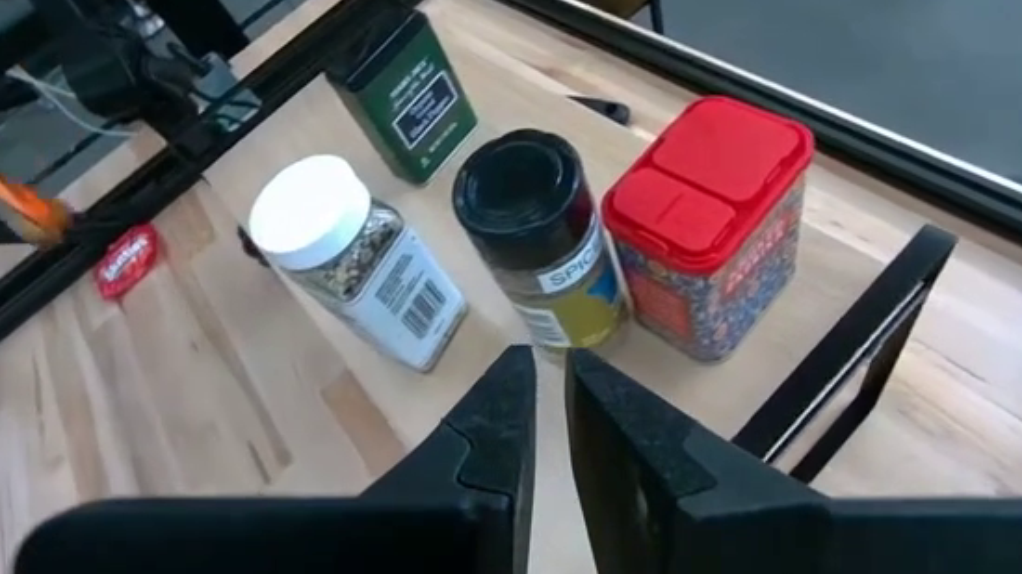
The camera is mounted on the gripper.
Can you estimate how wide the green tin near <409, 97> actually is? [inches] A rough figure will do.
~2 in
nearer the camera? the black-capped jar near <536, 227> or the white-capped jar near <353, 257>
the black-capped jar
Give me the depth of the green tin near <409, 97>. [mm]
~320 mm
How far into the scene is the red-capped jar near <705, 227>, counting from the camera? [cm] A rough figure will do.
~19 cm
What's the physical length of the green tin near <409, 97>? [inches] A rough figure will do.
~3 in
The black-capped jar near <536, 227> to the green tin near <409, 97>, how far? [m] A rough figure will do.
~0.17 m
